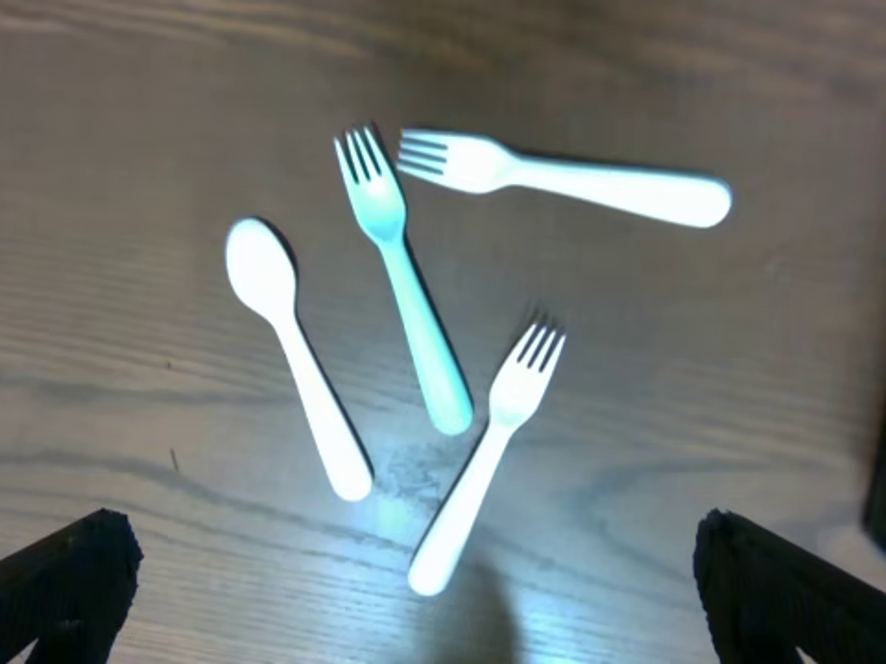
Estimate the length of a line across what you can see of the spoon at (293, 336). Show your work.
Real span ≈ 15.9 cm
Edge pixels: (236, 222), (370, 489)
Span in pixels = sqrt((370 - 236)^2 + (489 - 222)^2) = 299 px
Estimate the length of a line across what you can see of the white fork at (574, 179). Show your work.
Real span ≈ 16.3 cm
Edge pixels: (399, 153), (729, 203)
Span in pixels = sqrt((729 - 399)^2 + (203 - 153)^2) = 334 px
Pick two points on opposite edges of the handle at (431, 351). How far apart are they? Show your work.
Real span ≈ 10.3 cm
Edge pixels: (395, 242), (458, 431)
Span in pixels = sqrt((458 - 395)^2 + (431 - 242)^2) = 199 px
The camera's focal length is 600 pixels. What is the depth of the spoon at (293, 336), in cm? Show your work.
Depth = focal length * real span / span in pixels = 600 * 15.9 / 299 = 31.9 cm
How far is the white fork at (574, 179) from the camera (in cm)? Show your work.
Depth = focal length * real span / span in pixels = 600 * 16.3 / 334 = 29.3 cm
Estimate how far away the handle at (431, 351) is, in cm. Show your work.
Depth = focal length * real span / span in pixels = 600 * 10.3 / 199 = 31.1 cm
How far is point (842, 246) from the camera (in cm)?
28.8
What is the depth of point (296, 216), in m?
0.312
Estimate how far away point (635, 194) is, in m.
0.292
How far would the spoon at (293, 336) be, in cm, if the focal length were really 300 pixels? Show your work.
Depth = focal length * real span / span in pixels = 300 * 15.9 / 299 = 16.0 cm
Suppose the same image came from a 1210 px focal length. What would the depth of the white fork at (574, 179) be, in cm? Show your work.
Depth = focal length * real span / span in pixels = 1210 * 16.3 / 334 = 59.1 cm
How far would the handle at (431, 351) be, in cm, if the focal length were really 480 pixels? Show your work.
Depth = focal length * real span / span in pixels = 480 * 10.3 / 199 = 24.8 cm
